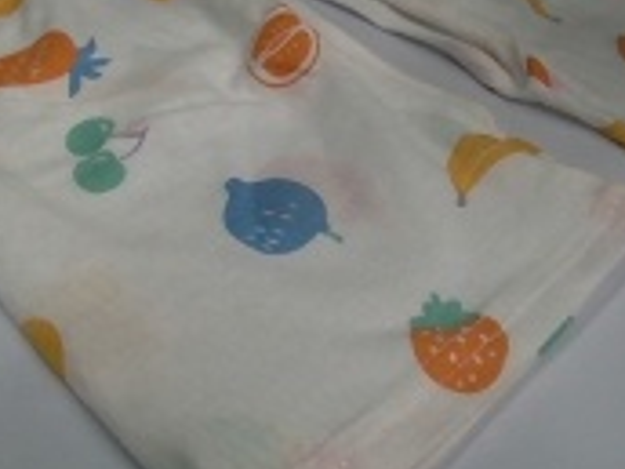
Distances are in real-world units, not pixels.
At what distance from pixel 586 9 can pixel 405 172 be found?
0.153m

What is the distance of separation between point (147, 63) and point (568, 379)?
0.158 meters

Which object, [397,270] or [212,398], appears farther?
[397,270]

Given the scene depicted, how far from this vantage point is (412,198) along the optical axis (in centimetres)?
22.6

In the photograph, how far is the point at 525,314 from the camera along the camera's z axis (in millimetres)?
199

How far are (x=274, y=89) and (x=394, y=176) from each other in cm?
4.9

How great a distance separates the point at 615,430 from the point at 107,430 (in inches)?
4.52

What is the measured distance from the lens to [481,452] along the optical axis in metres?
0.174

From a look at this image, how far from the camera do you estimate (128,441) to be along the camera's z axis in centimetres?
16.0

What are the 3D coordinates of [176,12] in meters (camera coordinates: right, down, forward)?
(-0.048, -0.077, 0.273)

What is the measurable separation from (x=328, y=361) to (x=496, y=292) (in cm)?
5.1

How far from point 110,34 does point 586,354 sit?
17.6cm

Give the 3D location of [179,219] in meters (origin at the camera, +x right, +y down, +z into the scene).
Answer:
(-0.035, -0.004, 0.206)

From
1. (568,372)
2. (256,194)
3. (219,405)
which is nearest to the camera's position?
(219,405)

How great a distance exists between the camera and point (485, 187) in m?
0.233

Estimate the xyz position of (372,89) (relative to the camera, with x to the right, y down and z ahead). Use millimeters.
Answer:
(19, -47, 253)

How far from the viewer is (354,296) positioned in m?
0.197

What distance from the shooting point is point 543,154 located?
0.246 meters

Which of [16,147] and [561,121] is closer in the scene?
[16,147]

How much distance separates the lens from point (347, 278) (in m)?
0.202

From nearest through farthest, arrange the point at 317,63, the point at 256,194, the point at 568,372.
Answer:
1. the point at 568,372
2. the point at 256,194
3. the point at 317,63

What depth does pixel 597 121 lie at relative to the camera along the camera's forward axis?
0.268m

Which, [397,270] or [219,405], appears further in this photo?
[397,270]
